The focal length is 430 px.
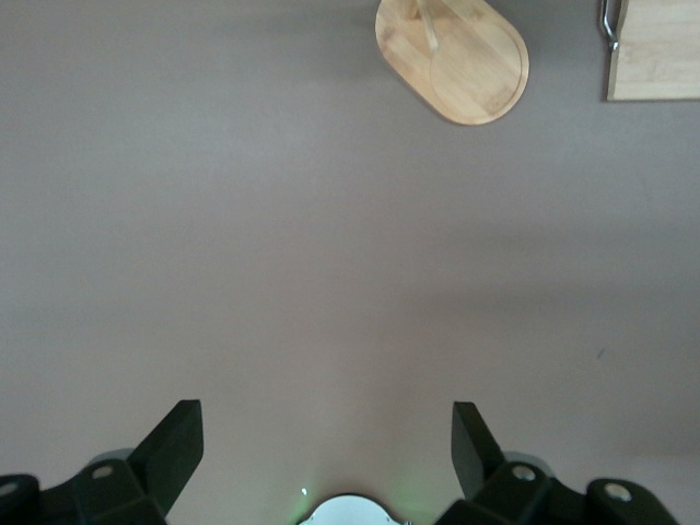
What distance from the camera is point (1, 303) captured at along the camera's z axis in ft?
2.143

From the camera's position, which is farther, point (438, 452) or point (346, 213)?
point (438, 452)

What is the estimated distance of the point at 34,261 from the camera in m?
0.638

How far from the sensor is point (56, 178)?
61.1 cm

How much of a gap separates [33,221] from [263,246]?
13.65 inches

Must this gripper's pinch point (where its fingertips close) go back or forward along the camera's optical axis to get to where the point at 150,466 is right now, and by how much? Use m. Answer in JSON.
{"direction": "back", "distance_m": 0.050}

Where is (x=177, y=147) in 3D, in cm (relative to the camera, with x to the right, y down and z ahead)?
(-24.8, -17.0, 59.6)

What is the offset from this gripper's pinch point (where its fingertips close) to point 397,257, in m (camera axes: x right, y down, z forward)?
(0.074, -0.076, 0.450)

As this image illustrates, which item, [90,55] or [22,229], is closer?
[90,55]

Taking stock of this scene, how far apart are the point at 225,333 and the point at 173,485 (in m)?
0.539

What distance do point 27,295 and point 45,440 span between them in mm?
250

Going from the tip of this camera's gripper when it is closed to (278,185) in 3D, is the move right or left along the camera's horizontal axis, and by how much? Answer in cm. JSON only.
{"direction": "left", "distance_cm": 9.6}

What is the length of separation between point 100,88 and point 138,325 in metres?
0.347

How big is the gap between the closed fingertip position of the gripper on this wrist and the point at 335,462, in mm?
582

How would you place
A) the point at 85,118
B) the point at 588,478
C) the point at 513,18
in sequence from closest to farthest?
the point at 513,18 < the point at 85,118 < the point at 588,478

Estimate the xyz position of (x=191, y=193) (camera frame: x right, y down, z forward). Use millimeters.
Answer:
(-232, -107, 608)

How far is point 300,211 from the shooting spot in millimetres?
607

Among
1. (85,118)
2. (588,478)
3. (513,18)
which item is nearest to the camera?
(513,18)

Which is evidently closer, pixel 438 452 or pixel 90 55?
pixel 90 55

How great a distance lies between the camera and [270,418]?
676 mm

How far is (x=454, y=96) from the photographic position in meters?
0.557

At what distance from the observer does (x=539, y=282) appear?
0.613 metres

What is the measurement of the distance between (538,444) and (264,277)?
0.502m

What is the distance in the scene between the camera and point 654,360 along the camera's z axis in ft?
2.063

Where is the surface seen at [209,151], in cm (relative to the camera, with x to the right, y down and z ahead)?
(-20.3, -16.3, 59.5)

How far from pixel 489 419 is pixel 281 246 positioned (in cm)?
41.7

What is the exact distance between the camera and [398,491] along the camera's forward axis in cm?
69.3
